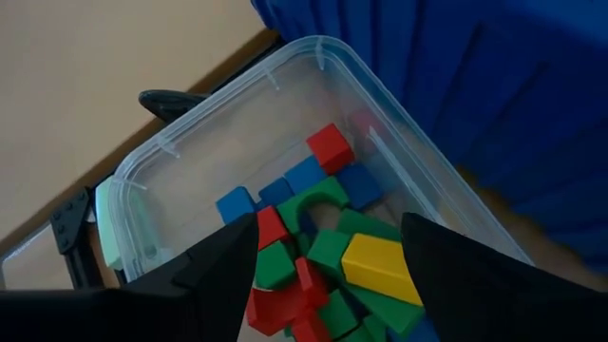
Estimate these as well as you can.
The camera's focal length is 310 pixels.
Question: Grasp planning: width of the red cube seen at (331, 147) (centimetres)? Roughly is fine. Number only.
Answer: 3

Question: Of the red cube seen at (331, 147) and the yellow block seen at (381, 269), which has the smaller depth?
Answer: yellow block

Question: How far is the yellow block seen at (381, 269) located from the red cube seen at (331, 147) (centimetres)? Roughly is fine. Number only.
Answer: 11

